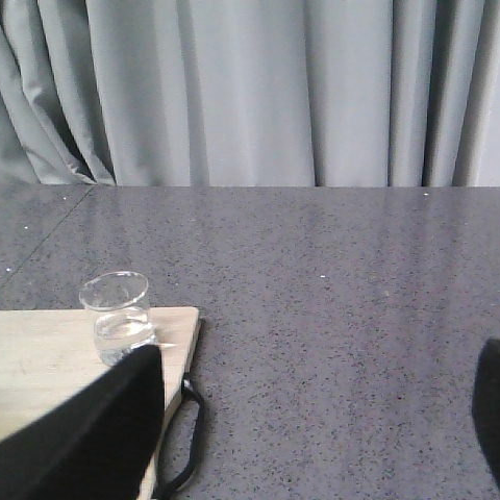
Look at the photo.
To grab the black strap handle, do I steer left or right?

left

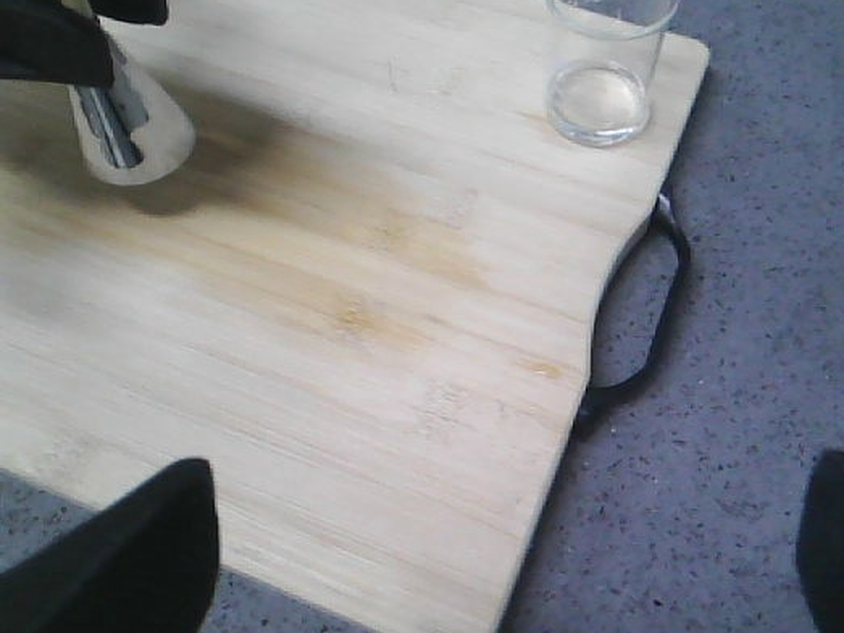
To grab the black handle at (601, 401), do I steer left or right?

right

